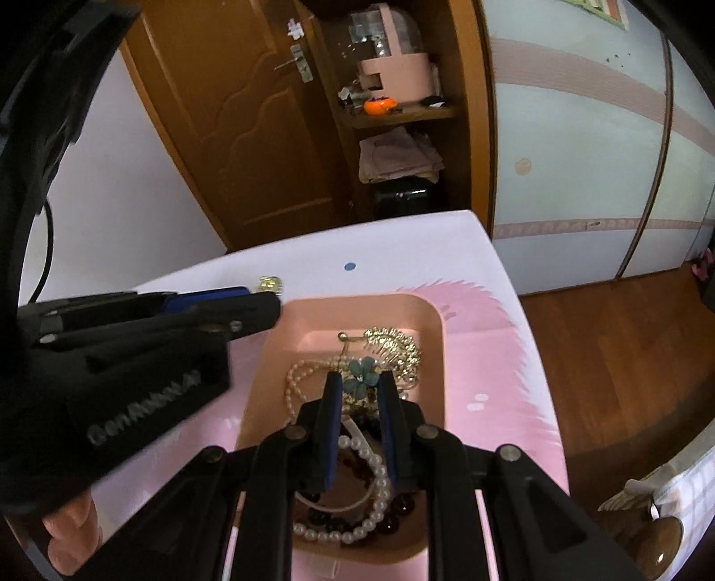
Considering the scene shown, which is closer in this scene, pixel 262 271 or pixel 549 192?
pixel 262 271

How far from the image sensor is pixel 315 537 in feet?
0.373

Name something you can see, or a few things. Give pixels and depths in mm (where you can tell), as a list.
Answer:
- tray (436, 340)
- gold comb (396, 344): 214 mm
- blue flower ornament (361, 374): 117 mm

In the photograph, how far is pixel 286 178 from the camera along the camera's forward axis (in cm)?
121.5

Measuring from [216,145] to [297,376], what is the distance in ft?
4.364

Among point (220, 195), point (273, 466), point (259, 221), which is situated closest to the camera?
point (273, 466)

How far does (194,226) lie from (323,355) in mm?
1405

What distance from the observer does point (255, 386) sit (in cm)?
17.4

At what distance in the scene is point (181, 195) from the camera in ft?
3.690

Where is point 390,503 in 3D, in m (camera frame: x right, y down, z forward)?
(0.019, 0.115, 0.131)

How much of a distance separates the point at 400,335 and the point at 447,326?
1.65 inches

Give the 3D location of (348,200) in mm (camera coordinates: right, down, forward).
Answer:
(-50, -552, 1332)

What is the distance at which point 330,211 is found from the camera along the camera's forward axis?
1381mm

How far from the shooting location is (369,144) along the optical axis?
972mm

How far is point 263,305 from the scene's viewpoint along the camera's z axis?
12.5cm

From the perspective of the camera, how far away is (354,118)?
1.829ft

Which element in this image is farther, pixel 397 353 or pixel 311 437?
pixel 397 353

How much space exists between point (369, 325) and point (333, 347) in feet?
0.116
